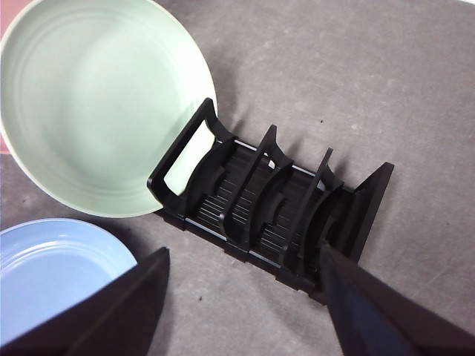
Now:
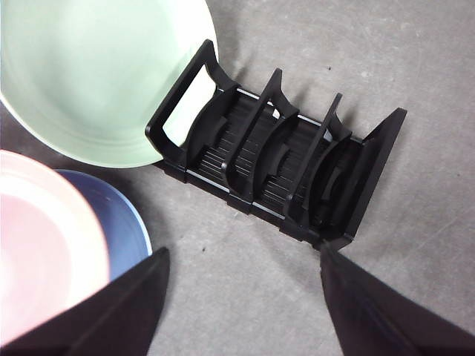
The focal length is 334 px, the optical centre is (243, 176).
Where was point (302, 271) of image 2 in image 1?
[298, 322]
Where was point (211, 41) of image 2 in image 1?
[211, 100]
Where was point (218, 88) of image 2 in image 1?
[217, 140]
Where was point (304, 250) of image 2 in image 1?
[300, 299]
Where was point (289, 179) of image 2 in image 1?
[284, 227]
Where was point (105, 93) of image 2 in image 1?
[110, 146]
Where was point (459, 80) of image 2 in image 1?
[444, 132]
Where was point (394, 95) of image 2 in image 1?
[383, 146]
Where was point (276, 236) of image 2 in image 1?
[272, 285]
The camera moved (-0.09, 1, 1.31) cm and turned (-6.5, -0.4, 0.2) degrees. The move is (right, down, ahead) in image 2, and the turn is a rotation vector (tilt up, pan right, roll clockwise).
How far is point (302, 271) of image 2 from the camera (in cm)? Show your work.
Same point in image 1: (298, 322)
Lens distortion: small
With the camera's turn undone = (298, 322) rotated by (6.5, 0.4, -0.2) degrees = (299, 279)
Shift in y = 279 − 271 = 8 px, too small to triangulate
Depth by eye ≈ 30.2 cm
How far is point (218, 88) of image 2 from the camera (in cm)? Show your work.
Same point in image 1: (217, 140)
Lens distortion: small
With the camera's turn undone = (217, 140) rotated by (6.5, 0.4, -0.2) degrees = (219, 101)
Shift in y = 101 − 88 = 13 px
Pixels from centre = 101 − 176 = -75 px
Depth = (focal length × move down − pixels from centre × move ahead) / shift = (334 × 1 − (-75) × 1.31) / 13 = (334 − (-98.25)) / 13 = 432.25 / 13 = 33.2 cm
